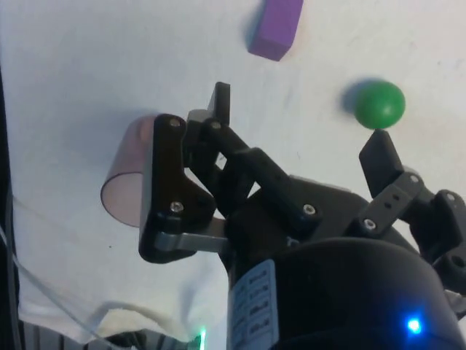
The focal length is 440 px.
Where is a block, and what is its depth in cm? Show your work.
Pixel: (274, 38)
Edges: (260, 20), (295, 33)
Span in the image = √((295 − 260)² + (33 − 20)²) = 37 px
True span ≈ 2.9 cm
Depth = focal length × true span / span in the image = 440 × 2.9 / 37 = 34.5 cm
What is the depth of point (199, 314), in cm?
66.8
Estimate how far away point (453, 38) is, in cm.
38.4
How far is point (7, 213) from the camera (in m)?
0.540
